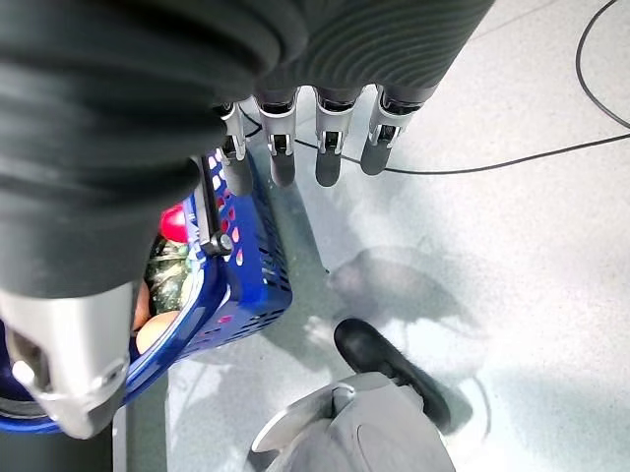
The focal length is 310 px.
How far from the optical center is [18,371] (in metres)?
0.064

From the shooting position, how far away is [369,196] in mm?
602

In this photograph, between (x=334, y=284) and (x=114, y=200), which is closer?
(x=114, y=200)

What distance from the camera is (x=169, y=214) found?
16.53 inches

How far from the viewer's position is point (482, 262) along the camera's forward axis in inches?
20.66

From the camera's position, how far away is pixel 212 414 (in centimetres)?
60.6

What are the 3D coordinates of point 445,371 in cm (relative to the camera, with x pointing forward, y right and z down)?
(50.7, 23.5, 18.8)

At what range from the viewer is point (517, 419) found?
466 mm

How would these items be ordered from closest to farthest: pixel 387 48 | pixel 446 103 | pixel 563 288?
pixel 387 48
pixel 563 288
pixel 446 103

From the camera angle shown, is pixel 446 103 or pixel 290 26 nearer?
pixel 290 26

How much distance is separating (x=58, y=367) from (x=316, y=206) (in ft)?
1.913

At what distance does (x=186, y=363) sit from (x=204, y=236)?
0.515 meters

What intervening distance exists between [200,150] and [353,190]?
0.578 metres

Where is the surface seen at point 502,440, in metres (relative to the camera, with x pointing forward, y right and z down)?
(0.466, 0.301, 0.274)

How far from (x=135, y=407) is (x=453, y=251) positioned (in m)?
0.696

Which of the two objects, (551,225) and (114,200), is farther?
(551,225)

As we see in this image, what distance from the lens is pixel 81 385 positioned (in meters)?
0.069

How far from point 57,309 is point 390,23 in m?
0.093

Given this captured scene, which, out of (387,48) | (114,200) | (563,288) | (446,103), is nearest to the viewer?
(114,200)

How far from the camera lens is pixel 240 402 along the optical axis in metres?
0.595

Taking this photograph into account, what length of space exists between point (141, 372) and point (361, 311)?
0.397 meters

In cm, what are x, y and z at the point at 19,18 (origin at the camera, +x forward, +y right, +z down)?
(3.7, -3.4, -2.9)

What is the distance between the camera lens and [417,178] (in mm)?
583
